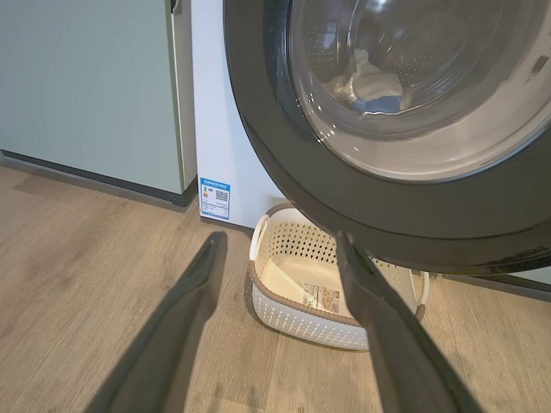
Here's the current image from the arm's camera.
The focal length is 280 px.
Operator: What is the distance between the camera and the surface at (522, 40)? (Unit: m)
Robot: 0.329 metres.
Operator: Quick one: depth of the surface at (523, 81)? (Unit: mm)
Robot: 360 millimetres.
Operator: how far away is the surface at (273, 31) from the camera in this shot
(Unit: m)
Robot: 0.374 metres.
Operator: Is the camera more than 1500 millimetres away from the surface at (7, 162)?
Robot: No.
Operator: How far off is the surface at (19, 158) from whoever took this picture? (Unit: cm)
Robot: 70.8 centimetres.
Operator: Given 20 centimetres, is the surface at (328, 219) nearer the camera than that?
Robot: No.
